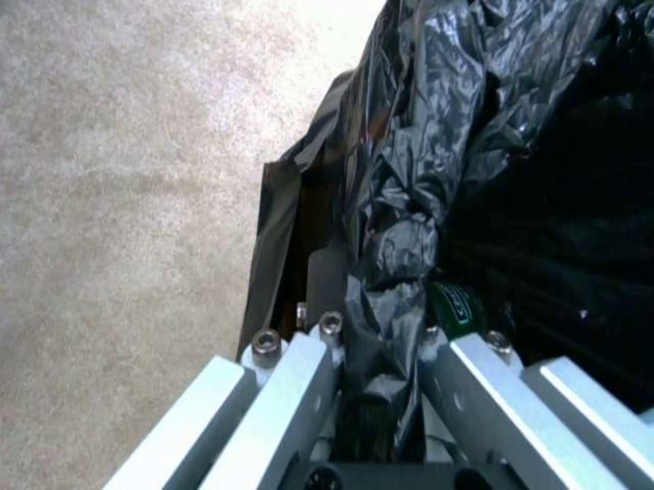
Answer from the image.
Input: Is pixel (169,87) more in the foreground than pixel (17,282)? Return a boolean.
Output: False
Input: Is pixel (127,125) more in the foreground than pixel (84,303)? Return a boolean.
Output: False
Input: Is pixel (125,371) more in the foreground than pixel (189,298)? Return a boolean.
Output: True
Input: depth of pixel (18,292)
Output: ~37.9 centimeters.
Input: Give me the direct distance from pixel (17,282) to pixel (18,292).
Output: ~1.0 centimeters.
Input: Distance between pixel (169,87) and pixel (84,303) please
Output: ~30.8 centimeters.
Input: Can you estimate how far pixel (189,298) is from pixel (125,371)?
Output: ~10.1 centimeters.
